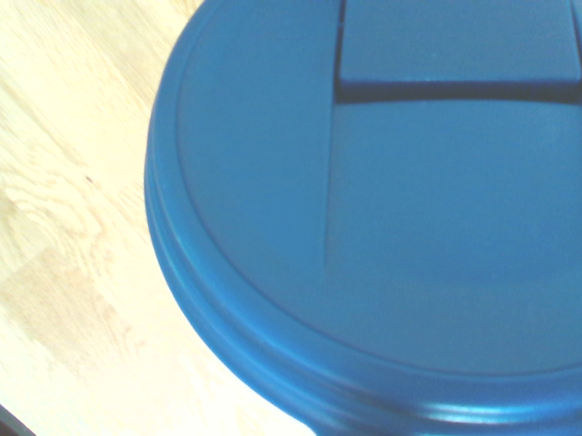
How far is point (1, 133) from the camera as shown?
1.141ft

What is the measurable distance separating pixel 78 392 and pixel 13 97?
0.215 metres

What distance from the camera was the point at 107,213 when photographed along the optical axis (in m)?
0.378

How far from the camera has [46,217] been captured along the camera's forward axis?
369mm

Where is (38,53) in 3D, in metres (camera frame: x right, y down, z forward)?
(-0.155, -0.098, 0.341)

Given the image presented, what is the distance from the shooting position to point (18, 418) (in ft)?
1.325

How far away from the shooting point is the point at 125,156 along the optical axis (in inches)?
14.48

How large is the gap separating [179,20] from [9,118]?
0.122 meters

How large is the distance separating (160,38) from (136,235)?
13.3 cm

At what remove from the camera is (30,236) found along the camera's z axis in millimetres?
370

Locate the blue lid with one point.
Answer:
[382, 209]

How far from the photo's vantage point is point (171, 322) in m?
0.412

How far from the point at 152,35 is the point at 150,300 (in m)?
0.184

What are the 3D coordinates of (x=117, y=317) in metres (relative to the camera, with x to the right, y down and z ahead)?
(-0.126, 0.076, 0.402)

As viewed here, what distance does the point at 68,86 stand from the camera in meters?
0.349
